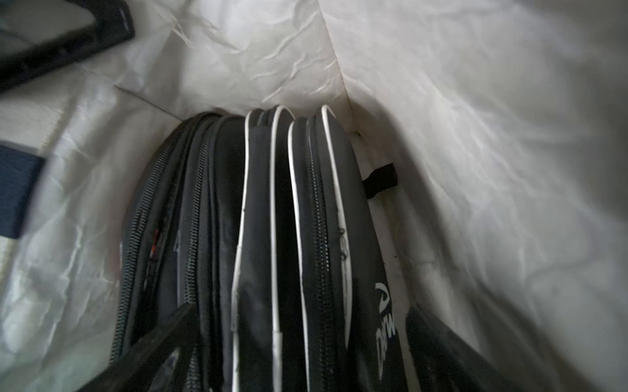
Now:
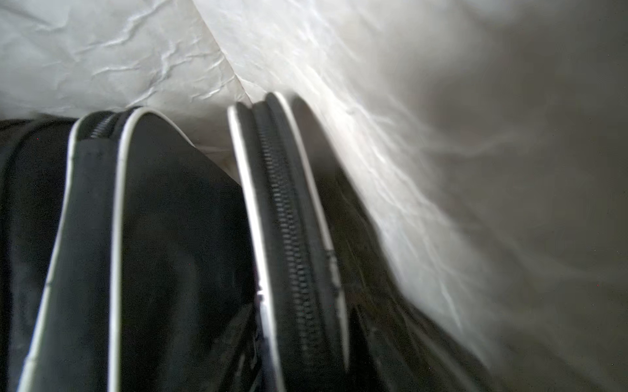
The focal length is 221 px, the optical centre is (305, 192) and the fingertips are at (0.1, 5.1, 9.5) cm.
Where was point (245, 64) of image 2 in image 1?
[354, 66]
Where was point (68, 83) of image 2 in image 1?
[234, 87]
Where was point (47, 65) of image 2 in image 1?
[227, 76]
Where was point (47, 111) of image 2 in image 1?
[217, 105]
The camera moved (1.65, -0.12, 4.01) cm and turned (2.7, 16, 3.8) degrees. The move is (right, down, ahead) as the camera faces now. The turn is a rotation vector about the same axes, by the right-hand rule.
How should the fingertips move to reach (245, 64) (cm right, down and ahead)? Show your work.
Match in image 1: (354, 66)
Lens distortion: small
Corrected for the turn = (354, 66) rotated by (-2.7, -16, -3.8) degrees = (283, 81)
Parallax in x = 283 - 245 = 38 px
Pixels from centre = 283 - 305 = -22 px
Depth = (focal length × move right - pixels from centre × move ahead) / parallax = (221 × 1.65 - (-22) × 4.01) / 38 = (364.65 - (-88.22)) / 38 = 452.87 / 38 = 11.9 cm
Right of the camera ≈ -3.2 cm
Down from the camera ≈ -6.5 cm
Offset = (right, down, depth) - fingertips = (-3.2, -6.5, 11.9) - (0.1, 5.1, 9.5) = (-3.3, -11.6, 2.4) cm
Would closing now pinch that exact spot? no
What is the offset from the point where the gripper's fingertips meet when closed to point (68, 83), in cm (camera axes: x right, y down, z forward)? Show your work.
Match in image 1: (234, 87)
Lens distortion: small
Corrected for the turn = (234, 87) rotated by (-2.7, -16, -3.8) degrees = (152, 93)
Parallax in x = 152 - 68 = 84 px
Pixels from centre = 152 - 305 = -153 px
Depth = (focal length × move right - pixels from centre × move ahead) / parallax = (221 × 1.65 - (-153) × 4.01) / 84 = (364.65 - (-613.53)) / 84 = 978.18 / 84 = 11.6 cm
Right of the camera ≈ -12.5 cm
Down from the camera ≈ -5.4 cm
Offset = (right, down, depth) - fingertips = (-12.5, -5.4, 11.6) - (0.1, 5.1, 9.5) = (-12.6, -10.5, 2.1) cm
Would closing now pinch that exact spot? no
